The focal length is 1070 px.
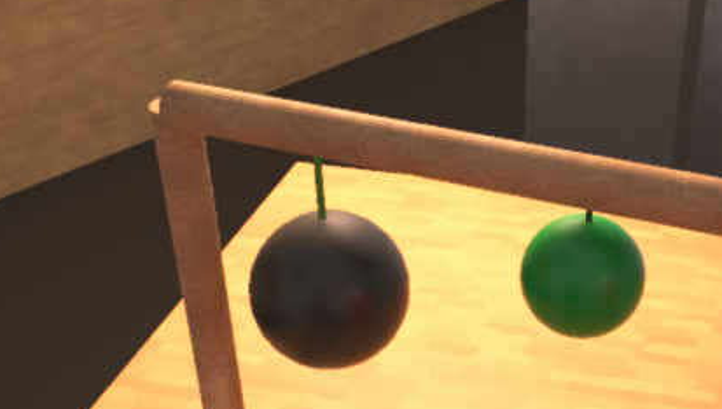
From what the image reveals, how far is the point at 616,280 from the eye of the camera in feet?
1.196

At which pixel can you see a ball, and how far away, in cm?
(583, 277), 36.3 cm

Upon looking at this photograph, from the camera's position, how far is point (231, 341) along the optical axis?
0.495m

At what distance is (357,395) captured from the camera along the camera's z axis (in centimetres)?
68.2

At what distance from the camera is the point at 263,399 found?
0.685 metres

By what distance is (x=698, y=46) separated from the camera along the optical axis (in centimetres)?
202.4

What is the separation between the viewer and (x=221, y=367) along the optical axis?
49.6 centimetres

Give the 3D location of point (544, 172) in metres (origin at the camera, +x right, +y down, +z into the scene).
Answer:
(0.063, -0.011, 0.365)

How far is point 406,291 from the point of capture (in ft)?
1.433

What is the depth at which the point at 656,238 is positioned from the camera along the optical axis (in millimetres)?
828

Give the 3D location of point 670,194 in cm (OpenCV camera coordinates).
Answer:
(10.2, -0.3, 34.7)
